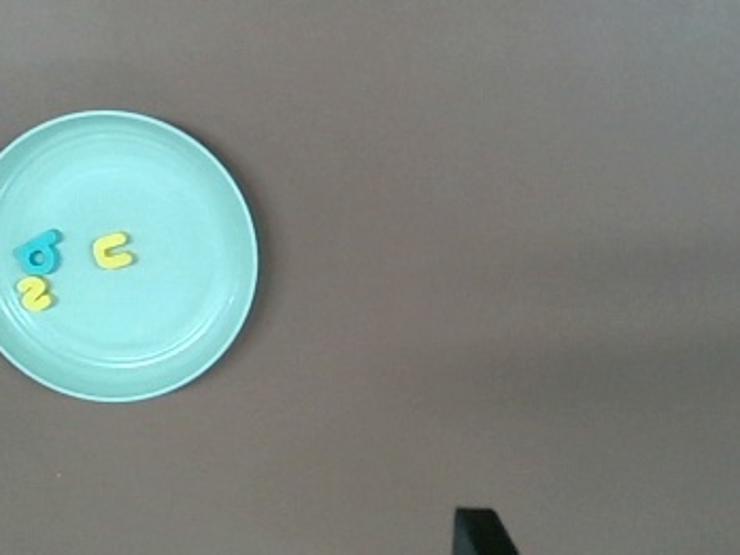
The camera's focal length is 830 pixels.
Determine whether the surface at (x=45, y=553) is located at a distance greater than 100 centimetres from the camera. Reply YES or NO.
NO
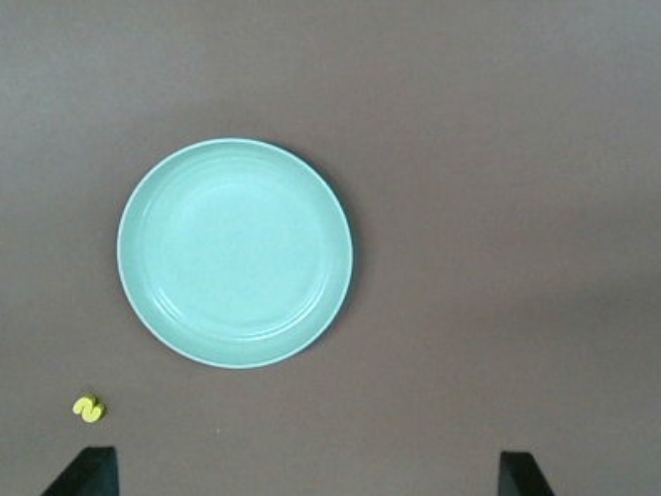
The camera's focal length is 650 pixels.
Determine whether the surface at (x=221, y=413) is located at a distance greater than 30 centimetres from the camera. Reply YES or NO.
YES
